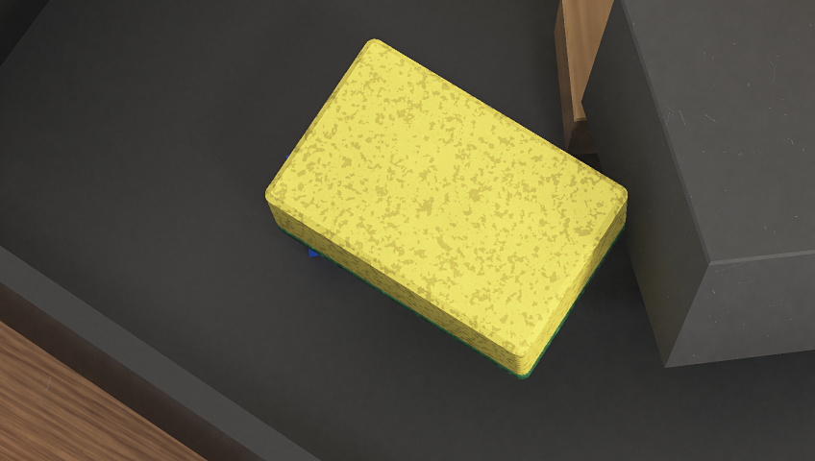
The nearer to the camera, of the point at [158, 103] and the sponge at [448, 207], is the sponge at [448, 207].
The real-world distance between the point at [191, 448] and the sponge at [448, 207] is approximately 145 millimeters.
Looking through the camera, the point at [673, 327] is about 768 millimeters away.
